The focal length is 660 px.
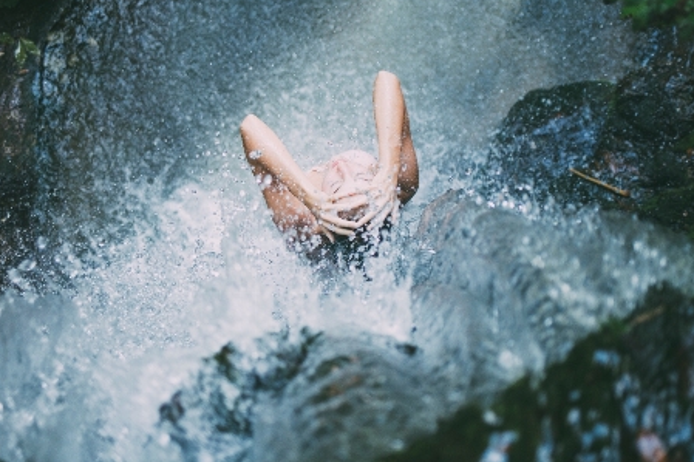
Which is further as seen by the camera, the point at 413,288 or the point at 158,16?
the point at 158,16

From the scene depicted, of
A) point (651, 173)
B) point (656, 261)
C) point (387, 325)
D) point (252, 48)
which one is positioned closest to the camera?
point (656, 261)

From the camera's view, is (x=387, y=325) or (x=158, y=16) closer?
(x=387, y=325)

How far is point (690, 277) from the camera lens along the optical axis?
2059 millimetres

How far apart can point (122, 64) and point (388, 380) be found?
2.68 meters

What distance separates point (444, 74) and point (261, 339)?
2.08m

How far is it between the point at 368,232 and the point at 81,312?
1570 millimetres

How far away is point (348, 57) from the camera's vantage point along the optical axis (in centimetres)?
391

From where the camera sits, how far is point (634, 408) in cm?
179

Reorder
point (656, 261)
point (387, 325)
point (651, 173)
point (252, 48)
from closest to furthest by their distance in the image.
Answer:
point (656, 261), point (387, 325), point (651, 173), point (252, 48)

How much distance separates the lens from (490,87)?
12.7 feet

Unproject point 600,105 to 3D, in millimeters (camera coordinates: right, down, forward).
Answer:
(1344, -664, 3463)

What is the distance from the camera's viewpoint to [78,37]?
12.4 ft

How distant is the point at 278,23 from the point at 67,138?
1.40 metres

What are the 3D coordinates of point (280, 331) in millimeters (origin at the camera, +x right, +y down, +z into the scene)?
(-267, 402, 2657)

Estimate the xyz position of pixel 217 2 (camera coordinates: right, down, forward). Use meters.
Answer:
(-0.77, -1.36, 3.85)

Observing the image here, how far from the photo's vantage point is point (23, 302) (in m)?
3.42

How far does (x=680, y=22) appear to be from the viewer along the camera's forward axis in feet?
7.38

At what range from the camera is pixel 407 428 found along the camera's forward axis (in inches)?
71.4

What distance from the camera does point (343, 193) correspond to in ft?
9.55

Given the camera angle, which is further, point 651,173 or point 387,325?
point 651,173

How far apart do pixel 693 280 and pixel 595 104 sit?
5.50 feet

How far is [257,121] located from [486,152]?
133cm
